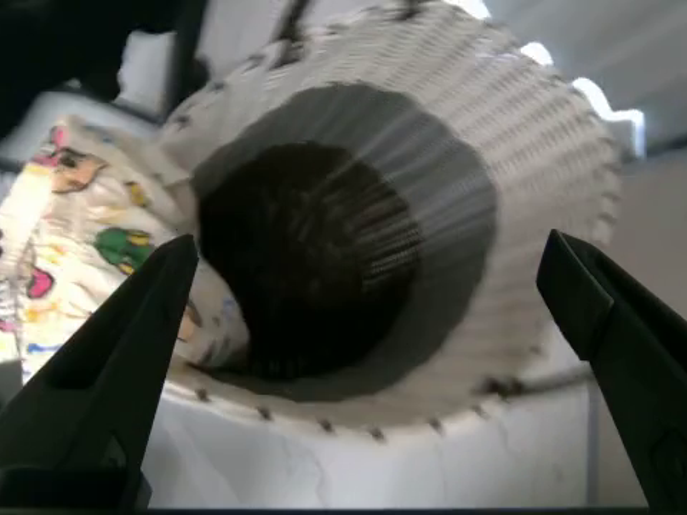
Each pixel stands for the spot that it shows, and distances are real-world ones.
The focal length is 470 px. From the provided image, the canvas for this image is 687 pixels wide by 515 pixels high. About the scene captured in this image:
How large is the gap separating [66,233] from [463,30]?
38.4 centimetres

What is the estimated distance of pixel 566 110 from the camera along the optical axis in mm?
511

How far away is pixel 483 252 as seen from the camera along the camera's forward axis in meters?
0.591

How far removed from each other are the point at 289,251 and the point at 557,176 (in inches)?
16.28

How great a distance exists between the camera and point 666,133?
49.86 inches

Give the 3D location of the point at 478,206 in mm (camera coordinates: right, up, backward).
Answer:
(183, 69, -634)

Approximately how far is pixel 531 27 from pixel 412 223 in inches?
25.93

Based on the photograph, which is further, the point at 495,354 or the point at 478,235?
the point at 478,235

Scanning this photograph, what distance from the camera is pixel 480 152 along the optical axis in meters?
0.599

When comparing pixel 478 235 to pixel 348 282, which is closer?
pixel 478 235

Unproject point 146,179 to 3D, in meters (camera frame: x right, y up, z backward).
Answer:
(-0.121, 0.048, -0.282)

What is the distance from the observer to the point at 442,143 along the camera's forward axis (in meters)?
0.606

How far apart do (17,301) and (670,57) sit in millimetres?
1322

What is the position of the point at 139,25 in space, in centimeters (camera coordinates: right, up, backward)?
(-32.3, 36.9, -72.3)

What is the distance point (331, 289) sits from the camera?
777mm

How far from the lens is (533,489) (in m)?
0.940

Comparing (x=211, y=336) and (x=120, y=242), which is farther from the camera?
(x=211, y=336)

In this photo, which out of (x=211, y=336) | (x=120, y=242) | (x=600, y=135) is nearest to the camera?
(x=120, y=242)

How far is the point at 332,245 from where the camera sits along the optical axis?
31.28 inches

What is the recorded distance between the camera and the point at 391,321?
26.31 inches

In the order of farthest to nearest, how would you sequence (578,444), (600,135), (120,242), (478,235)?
1. (578,444)
2. (478,235)
3. (600,135)
4. (120,242)

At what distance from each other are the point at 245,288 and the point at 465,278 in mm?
339

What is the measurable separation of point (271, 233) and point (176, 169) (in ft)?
1.473
